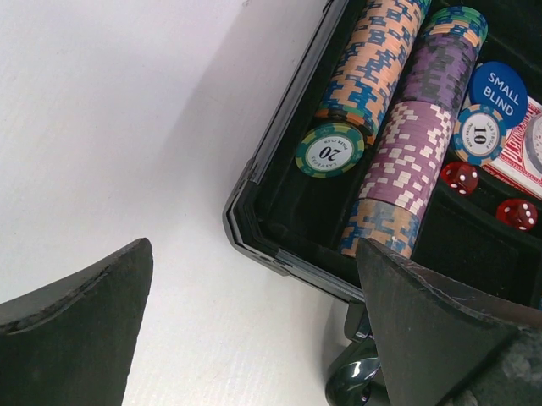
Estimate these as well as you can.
how wide the dice at (459,175) is?
1) 3.6 centimeters
2) 2.3 centimeters
-> 2) 2.3 centimeters
Estimate the distance between the camera and the red die at (517,211).
1) 12.2 centimeters
2) 24.7 centimeters
-> 2) 24.7 centimeters
How much is the distance from the red die at (517,211) to the dice at (459,175)?
1) 2.3 centimeters
2) 3.5 centimeters
3) 5.3 centimeters
4) 1.5 centimeters
-> 3) 5.3 centimeters
